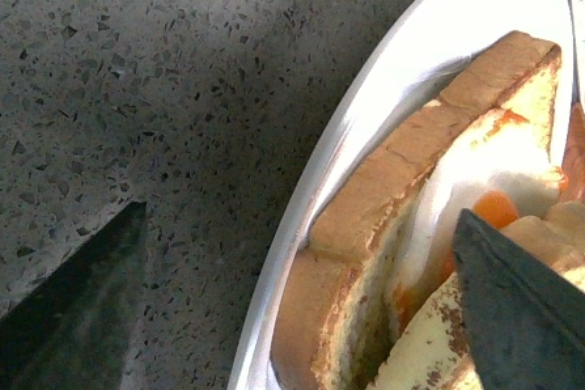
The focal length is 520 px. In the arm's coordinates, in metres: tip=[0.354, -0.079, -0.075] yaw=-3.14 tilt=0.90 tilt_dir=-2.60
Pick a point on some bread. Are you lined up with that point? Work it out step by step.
Bread: at (330, 348)
Spot straight below the gripper: (292, 237)
Gap right in the image ≈ 0.038 m
Gap up in the image ≈ -0.044 m
Image right, in the arm's axes = (cos(yaw), sin(yaw)) = (cos(-3.14), sin(-3.14)) = (-1.000, -0.002)
Image up, in the arm's axes = (-sin(yaw), cos(yaw)) = (0.002, -1.000)
Move = gap right * image right + gap up * image up = 0.038 * (-1.000, -0.002) + (-0.044) * (0.002, -1.000) = (-0.038, 0.044) m
Target = tip + move = (0.354, -0.079) + (-0.038, 0.044) = (0.316, -0.035) m
Distance to move = sqrt((-0.038)^2 + 0.044^2) = 0.058 m
Lined up (within 0.02 m)? 0.058 >= 0.02, so no
